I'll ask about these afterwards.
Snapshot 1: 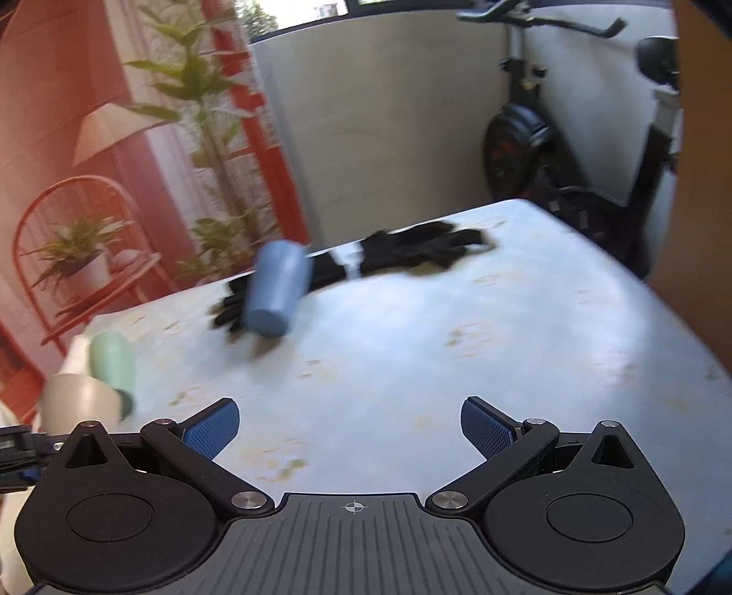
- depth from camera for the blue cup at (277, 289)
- 36.4 cm.
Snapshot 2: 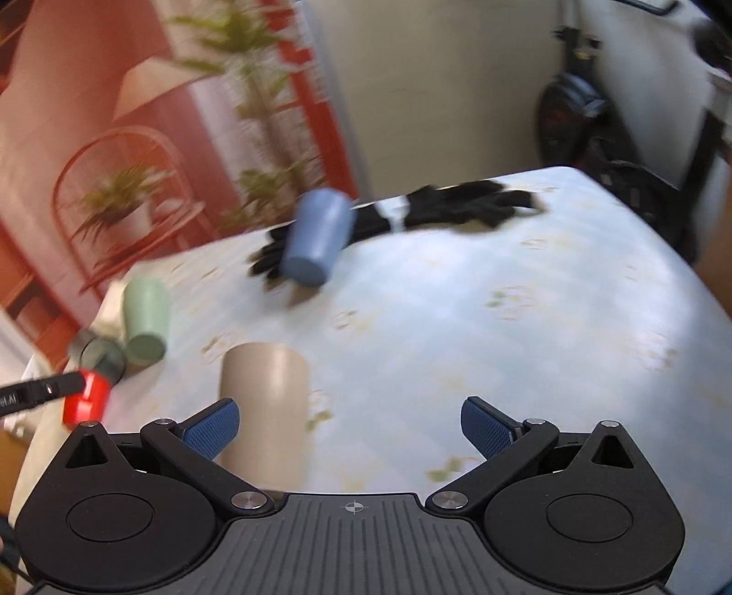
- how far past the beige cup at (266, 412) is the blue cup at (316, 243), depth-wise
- 14.7 cm.
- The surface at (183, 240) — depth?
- 90.3 cm.
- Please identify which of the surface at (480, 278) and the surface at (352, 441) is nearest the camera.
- The surface at (352, 441).
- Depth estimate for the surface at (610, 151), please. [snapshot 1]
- 76.6 cm.
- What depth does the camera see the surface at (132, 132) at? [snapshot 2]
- 65.8 cm.
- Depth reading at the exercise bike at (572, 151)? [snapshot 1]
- 71.9 cm.
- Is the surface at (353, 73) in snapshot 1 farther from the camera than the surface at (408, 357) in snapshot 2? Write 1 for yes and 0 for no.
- 1
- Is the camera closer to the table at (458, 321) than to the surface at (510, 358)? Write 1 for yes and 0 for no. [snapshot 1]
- 0
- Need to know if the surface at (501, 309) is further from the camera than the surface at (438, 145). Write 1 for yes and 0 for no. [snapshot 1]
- 0
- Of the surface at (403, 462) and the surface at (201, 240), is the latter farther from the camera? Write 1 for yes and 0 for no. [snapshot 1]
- 1
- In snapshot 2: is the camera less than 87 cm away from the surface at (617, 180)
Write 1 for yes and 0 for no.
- 1
